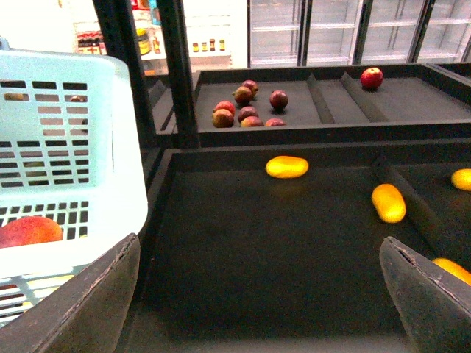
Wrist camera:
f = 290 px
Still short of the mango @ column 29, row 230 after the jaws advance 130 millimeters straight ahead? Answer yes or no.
Yes.
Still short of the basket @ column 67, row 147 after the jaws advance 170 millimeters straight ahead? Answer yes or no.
Yes.
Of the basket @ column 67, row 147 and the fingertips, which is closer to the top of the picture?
The basket @ column 67, row 147.
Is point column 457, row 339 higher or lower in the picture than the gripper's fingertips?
Lower.
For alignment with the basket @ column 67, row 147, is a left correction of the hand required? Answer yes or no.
Yes.
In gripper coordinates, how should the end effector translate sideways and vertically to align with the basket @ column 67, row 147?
228 millimeters left and 83 millimeters down.
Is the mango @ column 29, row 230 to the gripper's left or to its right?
Left.
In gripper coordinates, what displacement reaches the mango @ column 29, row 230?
231 millimeters left, 135 millimeters down and 168 millimeters forward.
